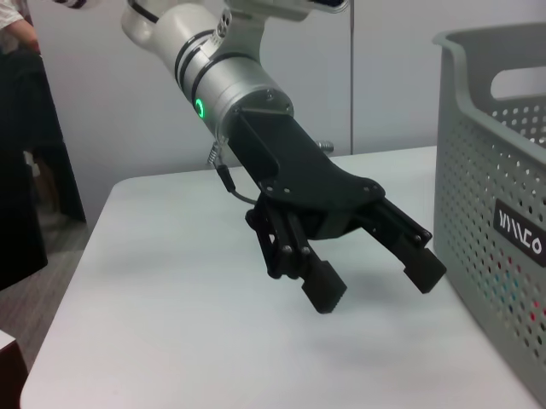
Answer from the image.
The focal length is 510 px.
Between the surface at (350,117) and the surface at (275,54), the distance is one hundred thirty-two millimetres.
The distance between the lens and the surface at (275,54) is six hundred fifty-four millimetres.
Weighing the surface at (241,204) against the surface at (361,117) for camera distance, the nearer is the surface at (241,204).
From where the picture was taken, the surface at (17,206) is about six hundred forty-four millimetres away.
In the real scene, the surface at (503,239) and the surface at (17,206) are separated by five hundred sixty-two millimetres, point to point.
The Euclidean distance from the surface at (361,117) to the surface at (241,204) measures two hundred twenty-one millimetres.
Measured from the camera, the surface at (482,154) is three hundred thirty-nine millimetres away.
The distance between the lens and the surface at (503,239) is three hundred twenty-six millimetres.
